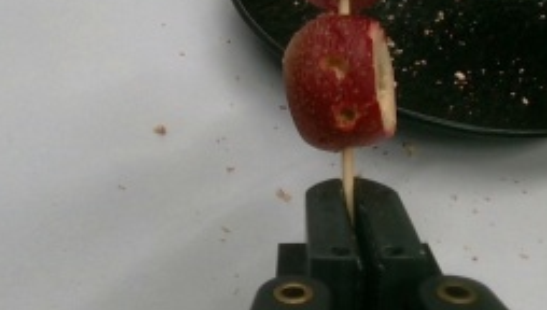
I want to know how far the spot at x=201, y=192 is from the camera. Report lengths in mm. 164 mm
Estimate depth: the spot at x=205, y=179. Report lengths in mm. 168 mm
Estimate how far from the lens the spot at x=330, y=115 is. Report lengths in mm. 84 mm
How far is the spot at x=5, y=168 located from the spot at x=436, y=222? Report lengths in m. 0.151 m
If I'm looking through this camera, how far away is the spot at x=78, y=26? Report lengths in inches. 8.7 in
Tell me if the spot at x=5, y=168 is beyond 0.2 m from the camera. no
